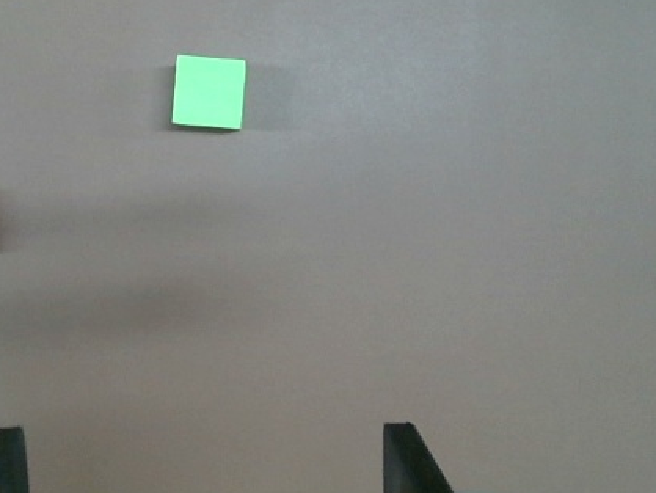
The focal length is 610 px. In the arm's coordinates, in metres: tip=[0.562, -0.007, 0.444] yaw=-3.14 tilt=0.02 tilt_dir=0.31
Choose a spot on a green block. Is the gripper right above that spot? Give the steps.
Green block: pixel (211, 93)
Where the gripper would land: (242, 215)
Gap right in the image ~ -0.025 m
Gap up in the image ~ 0.117 m
Image right, in the arm's axes = (cos(yaw), sin(yaw)) = (cos(-3.14), sin(-3.14)) = (-1.000, -0.002)
Image up, in the arm's axes = (-sin(yaw), cos(yaw)) = (0.002, -1.000)
Move = gap right * image right + gap up * image up = -0.025 * (-1.000, -0.002) + 0.117 * (0.002, -1.000) = (0.025, -0.117) m
New position = tip + move = (0.562, -0.007) + (0.025, -0.117) = (0.587, -0.124) m
Distance to move = sqrt(0.025**2 + (-0.117)**2) = 0.120 m
Lined up (within 0.02 m)? 0.120 >= 0.02, so no
